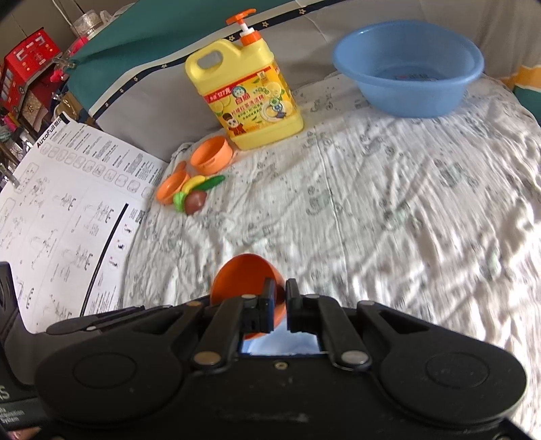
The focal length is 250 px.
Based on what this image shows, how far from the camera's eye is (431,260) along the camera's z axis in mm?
232

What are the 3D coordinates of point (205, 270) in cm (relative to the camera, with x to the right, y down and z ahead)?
(-11.3, 7.2, 36.5)

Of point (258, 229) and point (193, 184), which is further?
point (193, 184)

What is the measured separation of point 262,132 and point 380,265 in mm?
328

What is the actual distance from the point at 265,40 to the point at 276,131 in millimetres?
240

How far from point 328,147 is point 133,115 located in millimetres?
595

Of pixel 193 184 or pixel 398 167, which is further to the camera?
pixel 193 184

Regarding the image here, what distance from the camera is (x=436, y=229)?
9.69 inches

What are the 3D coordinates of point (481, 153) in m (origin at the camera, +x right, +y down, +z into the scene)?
(0.287, -0.099, 0.261)

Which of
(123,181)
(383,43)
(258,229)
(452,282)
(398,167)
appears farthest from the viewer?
(123,181)

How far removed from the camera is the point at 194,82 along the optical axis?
0.380 m

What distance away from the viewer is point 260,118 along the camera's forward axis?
0.434 metres

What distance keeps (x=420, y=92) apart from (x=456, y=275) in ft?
0.822

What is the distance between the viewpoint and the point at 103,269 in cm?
47.6

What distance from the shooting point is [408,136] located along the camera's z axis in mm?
339

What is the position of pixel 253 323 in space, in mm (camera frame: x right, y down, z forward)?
(-11, 41, 97)

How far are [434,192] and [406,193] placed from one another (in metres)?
0.038

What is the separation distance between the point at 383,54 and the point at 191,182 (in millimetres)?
497

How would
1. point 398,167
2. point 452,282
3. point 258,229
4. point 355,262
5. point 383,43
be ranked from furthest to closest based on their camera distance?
point 383,43
point 258,229
point 398,167
point 355,262
point 452,282

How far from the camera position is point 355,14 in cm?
36.9

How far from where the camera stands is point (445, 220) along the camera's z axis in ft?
0.809

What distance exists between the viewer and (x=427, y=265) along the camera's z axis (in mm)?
230

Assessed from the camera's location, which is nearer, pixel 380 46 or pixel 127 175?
pixel 380 46
